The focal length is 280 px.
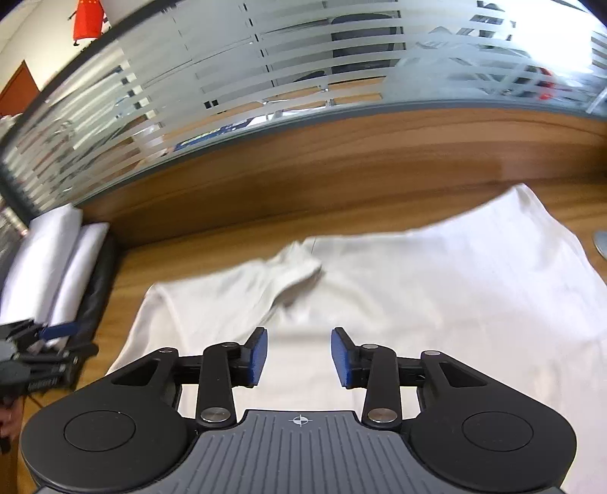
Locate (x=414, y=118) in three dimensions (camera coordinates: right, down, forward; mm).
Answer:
(148, -194, 315)

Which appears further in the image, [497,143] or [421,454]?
[497,143]

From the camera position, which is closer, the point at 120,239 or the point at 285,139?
the point at 285,139

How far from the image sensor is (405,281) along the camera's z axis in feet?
0.930

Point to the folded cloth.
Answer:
(53, 258)

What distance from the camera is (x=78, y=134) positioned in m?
0.345

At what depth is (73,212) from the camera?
0.363 meters

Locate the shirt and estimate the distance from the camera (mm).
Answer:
(436,289), 268 mm

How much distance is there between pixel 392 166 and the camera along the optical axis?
0.370m

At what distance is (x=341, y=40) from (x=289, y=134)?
14.3cm

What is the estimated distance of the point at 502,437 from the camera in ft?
0.136

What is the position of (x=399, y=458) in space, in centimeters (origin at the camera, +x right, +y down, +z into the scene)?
(1.8, 3.6, 4.2)

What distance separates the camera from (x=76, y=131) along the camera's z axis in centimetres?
34.0

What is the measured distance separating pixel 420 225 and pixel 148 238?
45.6 cm

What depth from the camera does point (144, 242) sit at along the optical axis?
47.5 cm

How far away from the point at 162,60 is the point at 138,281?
329 mm

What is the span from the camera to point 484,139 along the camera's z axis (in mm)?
322

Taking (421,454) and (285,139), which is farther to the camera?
(285,139)

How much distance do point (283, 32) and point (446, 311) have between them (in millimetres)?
358
